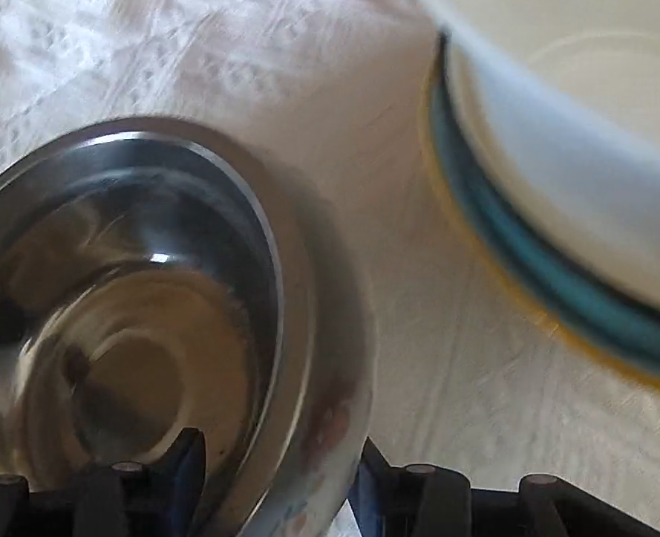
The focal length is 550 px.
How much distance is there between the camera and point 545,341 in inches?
6.91

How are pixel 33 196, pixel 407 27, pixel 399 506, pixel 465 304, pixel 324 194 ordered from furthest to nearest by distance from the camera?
pixel 407 27
pixel 324 194
pixel 465 304
pixel 33 196
pixel 399 506

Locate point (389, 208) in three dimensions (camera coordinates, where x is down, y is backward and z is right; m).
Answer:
(-0.023, -0.214, 0.023)

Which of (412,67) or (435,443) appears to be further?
(412,67)

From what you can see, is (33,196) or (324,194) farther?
(324,194)

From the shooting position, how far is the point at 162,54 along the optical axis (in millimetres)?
290

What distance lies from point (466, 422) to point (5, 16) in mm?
372

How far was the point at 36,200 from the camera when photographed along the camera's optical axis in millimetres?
166

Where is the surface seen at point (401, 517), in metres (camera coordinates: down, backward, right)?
(0.043, -0.089, 0.013)

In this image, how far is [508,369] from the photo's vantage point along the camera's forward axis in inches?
6.86

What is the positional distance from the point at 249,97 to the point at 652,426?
223mm

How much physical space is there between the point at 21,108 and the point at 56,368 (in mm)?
216

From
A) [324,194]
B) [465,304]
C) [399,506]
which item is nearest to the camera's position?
[399,506]

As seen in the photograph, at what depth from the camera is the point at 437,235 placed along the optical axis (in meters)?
0.20

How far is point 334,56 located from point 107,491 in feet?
0.76

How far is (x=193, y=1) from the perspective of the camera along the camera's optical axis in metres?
0.30

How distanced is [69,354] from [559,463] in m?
0.16

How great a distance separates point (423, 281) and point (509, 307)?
1.27 inches

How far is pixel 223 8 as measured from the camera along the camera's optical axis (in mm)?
297

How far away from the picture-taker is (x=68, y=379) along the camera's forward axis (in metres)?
0.16

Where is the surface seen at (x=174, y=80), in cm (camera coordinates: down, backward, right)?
(-10.2, -27.8, -8.1)

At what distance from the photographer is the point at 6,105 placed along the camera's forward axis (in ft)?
0.98

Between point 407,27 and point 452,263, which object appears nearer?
point 452,263
